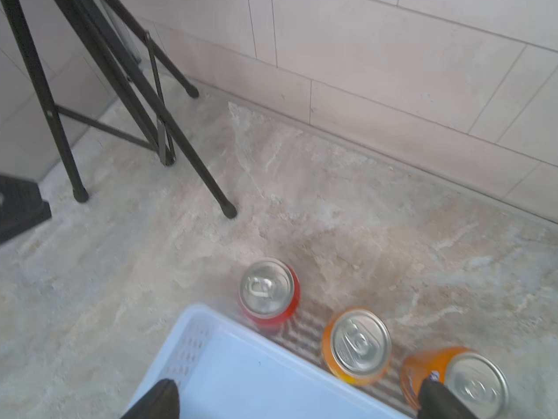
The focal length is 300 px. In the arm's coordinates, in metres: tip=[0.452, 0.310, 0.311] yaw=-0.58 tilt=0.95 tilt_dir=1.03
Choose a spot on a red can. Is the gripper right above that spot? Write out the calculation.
Red can: at (268, 295)
Spot straight below the gripper: (309, 393)
Offset right in the image ≈ -0.039 m
Offset up in the image ≈ 0.077 m
Image right, in the arm's axes = (cos(yaw), sin(yaw)) = (cos(-0.58), sin(-0.58)) = (0.836, -0.548)
Image up, in the arm's axes = (-sin(yaw), cos(yaw)) = (0.548, 0.836)
Move = offset right · image right + offset up · image up = -0.039 · (0.836, -0.548) + 0.077 · (0.548, 0.836) = (0.010, 0.086) m
Goal = tip + move = (0.452, 0.310) + (0.010, 0.086) = (0.462, 0.396) m
Length of the move = √(0.010² + 0.086²) = 0.087 m
Lined up (within 0.02 m)? 0.087 ≥ 0.02, so no
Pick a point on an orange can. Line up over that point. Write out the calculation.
Orange can: at (355, 336)
Spot straight below the gripper: (309, 393)
Offset right in the image ≈ 0.044 m
Offset up in the image ≈ 0.043 m
Image right, in the arm's axes = (cos(yaw), sin(yaw)) = (cos(-0.58), sin(-0.58)) = (0.836, -0.548)
Image up, in the arm's axes = (-sin(yaw), cos(yaw)) = (0.548, 0.836)
Move = offset right · image right + offset up · image up = 0.044 · (0.836, -0.548) + 0.043 · (0.548, 0.836) = (0.060, 0.012) m
Goal = tip + move = (0.452, 0.310) + (0.060, 0.012) = (0.512, 0.322) m
Length of the move = √(0.060² + 0.012²) = 0.061 m
Lined up before moving (within 0.02 m)? 0.061 ≥ 0.02, so no
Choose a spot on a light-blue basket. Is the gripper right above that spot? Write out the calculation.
Light-blue basket: at (271, 414)
Spot straight below the gripper: (309, 393)
Offset right in the image ≈ -0.045 m
Offset up in the image ≈ -0.021 m
Image right, in the arm's axes = (cos(yaw), sin(yaw)) = (cos(-0.58), sin(-0.58)) = (0.836, -0.548)
Image up, in the arm's axes = (-sin(yaw), cos(yaw)) = (0.548, 0.836)
Move = offset right · image right + offset up · image up = -0.045 · (0.836, -0.548) + (-0.021) · (0.548, 0.836) = (-0.049, 0.007) m
Goal = tip + move = (0.452, 0.310) + (-0.049, 0.007) = (0.403, 0.317) m
Length of the move = √((-0.049)² + 0.007²) = 0.049 m
Lined up (within 0.02 m)? 0.049 ≥ 0.02, so no
